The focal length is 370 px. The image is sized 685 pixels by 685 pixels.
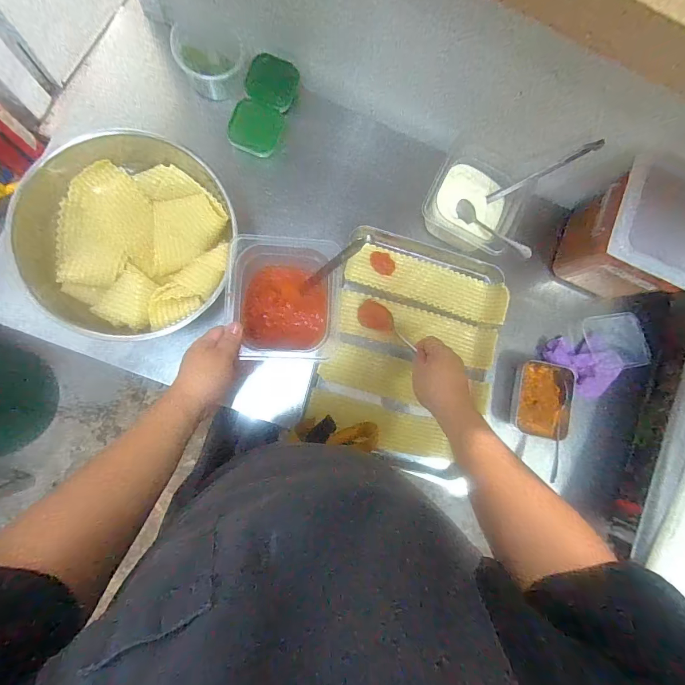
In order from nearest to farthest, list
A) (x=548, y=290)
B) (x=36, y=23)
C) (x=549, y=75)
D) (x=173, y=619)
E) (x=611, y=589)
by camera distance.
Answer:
1. (x=173, y=619)
2. (x=611, y=589)
3. (x=549, y=75)
4. (x=548, y=290)
5. (x=36, y=23)

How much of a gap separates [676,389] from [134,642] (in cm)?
81.3

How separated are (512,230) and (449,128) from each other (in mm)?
215

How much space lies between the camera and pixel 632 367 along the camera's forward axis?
0.725 m

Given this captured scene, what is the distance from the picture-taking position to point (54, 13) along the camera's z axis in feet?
3.669

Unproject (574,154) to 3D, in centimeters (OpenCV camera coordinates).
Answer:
(37.1, -30.1, 59.4)

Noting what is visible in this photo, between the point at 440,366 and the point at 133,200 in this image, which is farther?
the point at 133,200

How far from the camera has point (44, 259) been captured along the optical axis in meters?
0.554

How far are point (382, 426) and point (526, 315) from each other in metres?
0.348

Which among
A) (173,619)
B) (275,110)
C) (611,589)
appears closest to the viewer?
(173,619)

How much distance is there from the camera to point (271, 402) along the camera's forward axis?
0.791 metres

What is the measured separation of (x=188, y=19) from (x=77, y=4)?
0.905m

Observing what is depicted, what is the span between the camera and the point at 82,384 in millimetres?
1299

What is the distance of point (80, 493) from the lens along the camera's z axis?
32.2 cm

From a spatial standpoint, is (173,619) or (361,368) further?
(361,368)

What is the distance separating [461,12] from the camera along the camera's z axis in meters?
0.558

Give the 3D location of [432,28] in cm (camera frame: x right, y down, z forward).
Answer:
(14.2, -49.7, 58.7)

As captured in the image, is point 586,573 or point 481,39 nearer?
point 586,573

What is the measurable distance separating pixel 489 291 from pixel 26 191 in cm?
73.5

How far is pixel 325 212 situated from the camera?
696 millimetres

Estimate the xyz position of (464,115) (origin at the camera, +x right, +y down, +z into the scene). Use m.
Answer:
(0.209, -0.387, 0.635)

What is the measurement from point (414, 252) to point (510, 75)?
296 millimetres

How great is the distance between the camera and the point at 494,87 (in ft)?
1.932
